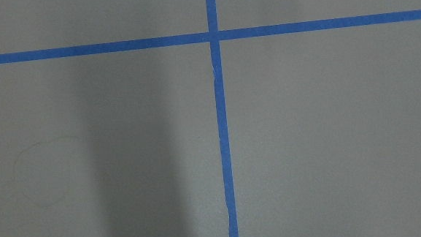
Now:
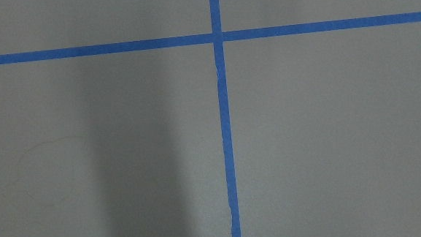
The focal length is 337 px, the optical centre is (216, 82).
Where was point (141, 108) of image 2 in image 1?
[137, 108]
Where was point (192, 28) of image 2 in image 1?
[189, 27]
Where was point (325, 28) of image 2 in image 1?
[323, 27]
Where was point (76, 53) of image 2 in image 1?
[72, 52]
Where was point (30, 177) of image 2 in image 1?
[26, 177]
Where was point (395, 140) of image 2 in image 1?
[394, 140]
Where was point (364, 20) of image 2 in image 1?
[362, 19]
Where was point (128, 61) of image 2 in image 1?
[124, 60]
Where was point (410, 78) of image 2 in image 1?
[409, 77]
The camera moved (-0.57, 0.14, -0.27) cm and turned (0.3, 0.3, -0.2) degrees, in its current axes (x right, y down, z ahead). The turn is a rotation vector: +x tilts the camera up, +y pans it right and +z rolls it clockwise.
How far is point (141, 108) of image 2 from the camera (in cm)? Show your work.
Same point in image 1: (137, 108)
Lens distortion: small
With the camera's turn undone = (137, 108) rotated by (-0.3, -0.3, 0.2) degrees = (135, 110)
Disparity in x = 135 - 141 = -6 px, too small to triangulate
Depth ≈ 36.2 cm
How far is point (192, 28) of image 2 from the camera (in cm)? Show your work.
Same point in image 1: (189, 27)
Lens distortion: small
With the camera's turn undone = (189, 27) rotated by (-0.3, -0.3, 0.2) degrees = (187, 29)
Disparity in x = 187 - 192 = -5 px, too small to triangulate
Depth ≈ 35.7 cm
